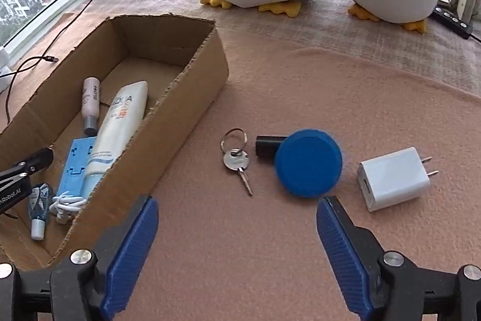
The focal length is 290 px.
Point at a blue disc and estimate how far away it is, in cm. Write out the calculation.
Pixel: (307, 163)
Edges: (279, 180), (339, 147)
Size in pixels = √((339 - 279)² + (180 - 147)²) = 68 px
True size ≈ 4.9 cm
Depth = focal length · true size / size in pixels = 290 · 4.9 / 68 = 20.9 cm
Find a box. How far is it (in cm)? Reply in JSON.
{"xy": [187, 98], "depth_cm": 23.2}
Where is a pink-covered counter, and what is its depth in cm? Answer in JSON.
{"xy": [439, 240], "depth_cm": 16.3}
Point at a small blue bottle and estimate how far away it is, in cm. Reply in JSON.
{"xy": [39, 201], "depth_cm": 21.9}
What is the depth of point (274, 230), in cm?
19.8
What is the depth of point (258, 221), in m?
0.204
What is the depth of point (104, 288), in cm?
6.3
